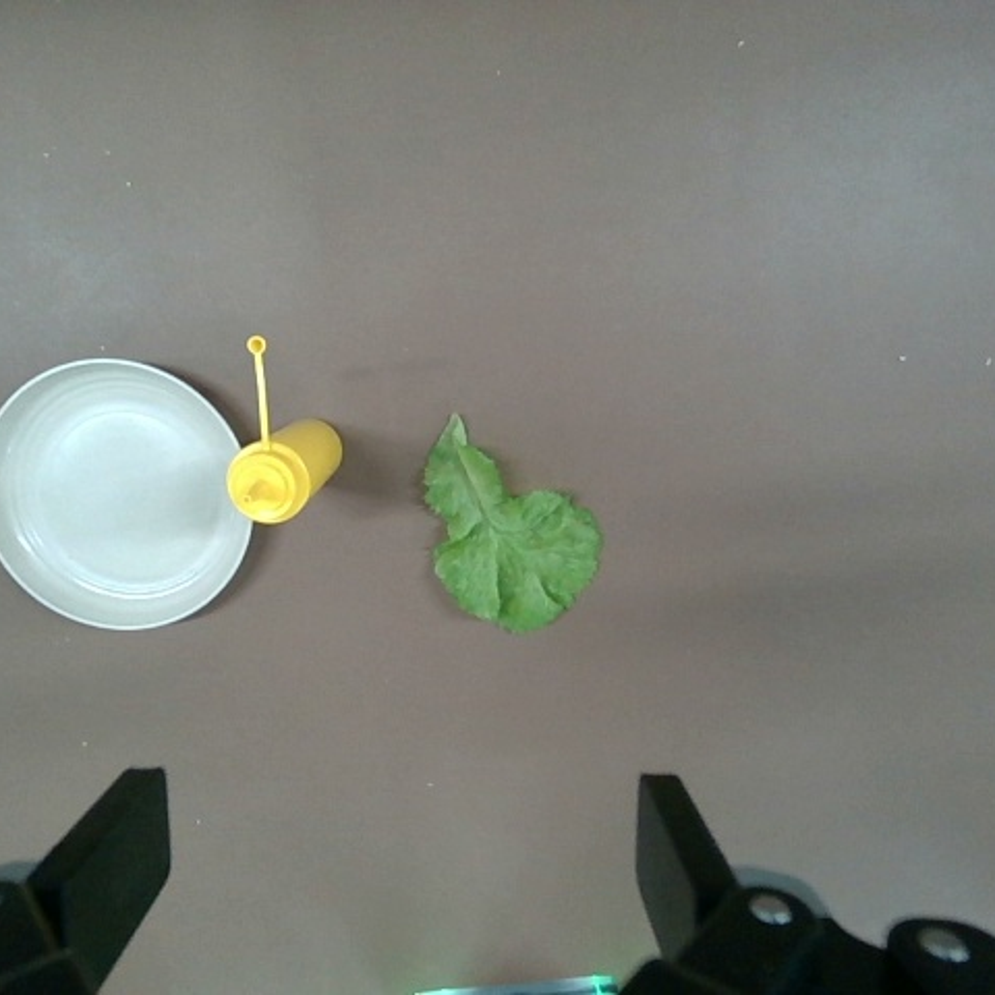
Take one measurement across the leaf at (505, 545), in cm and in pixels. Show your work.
True size ≈ 14.3 cm
Opposite edges: (424, 486), (577, 597)
Size in pixels = √((577 - 424)² + (597 - 486)²) = 189 px
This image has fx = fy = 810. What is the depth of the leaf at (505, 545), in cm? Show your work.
Distance = focal length · true size / size in pixels = 810 · 14.3 / 189 = 61.3 cm
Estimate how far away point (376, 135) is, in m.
0.546
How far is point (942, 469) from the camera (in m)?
0.595
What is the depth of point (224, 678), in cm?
62.5
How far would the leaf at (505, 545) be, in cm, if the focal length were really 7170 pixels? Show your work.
Distance = focal length · true size / size in pixels = 7170 · 14.3 / 189 = 542.5 cm
